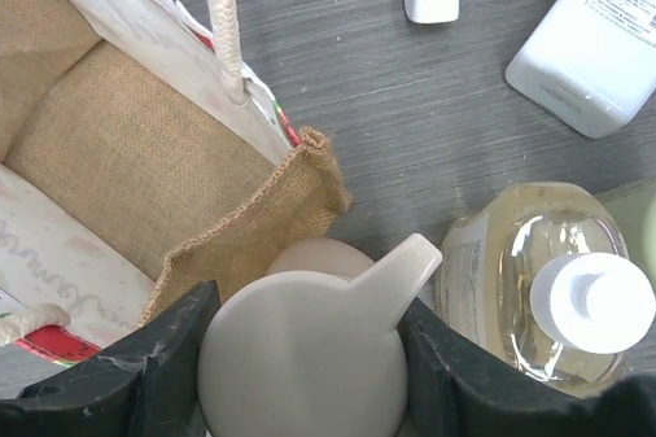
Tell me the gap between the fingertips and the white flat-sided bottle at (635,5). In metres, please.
0.276 meters
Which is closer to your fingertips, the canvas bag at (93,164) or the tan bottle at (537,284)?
the tan bottle
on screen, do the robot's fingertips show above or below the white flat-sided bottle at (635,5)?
below
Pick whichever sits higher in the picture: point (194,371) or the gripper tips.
the gripper tips
